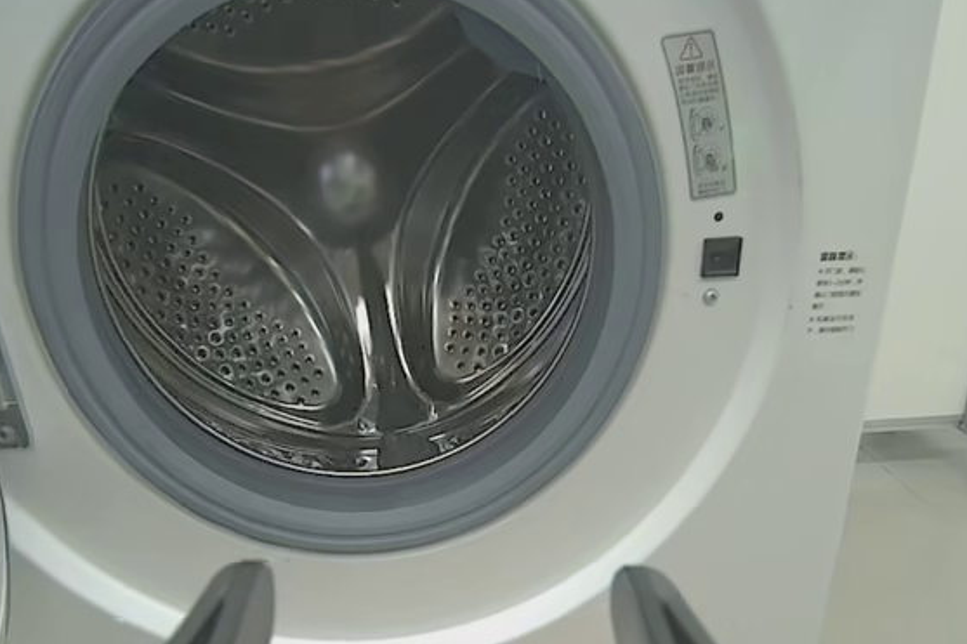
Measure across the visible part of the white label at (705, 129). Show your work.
True size ≈ 7.8 cm
Edges: (687, 33), (718, 195)
Apparent size = √((718 - 687)² + (195 - 33)²) = 165 px
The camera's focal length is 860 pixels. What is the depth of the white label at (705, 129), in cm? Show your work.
Depth = focal length · true size / apparent size = 860 · 7.8 / 165 = 40.7 cm
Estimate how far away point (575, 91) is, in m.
0.400
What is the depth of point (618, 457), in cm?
49.6
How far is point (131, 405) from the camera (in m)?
0.451
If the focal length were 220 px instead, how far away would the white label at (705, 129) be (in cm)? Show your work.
Depth = focal length · true size / apparent size = 220 · 7.8 / 165 = 10.4 cm
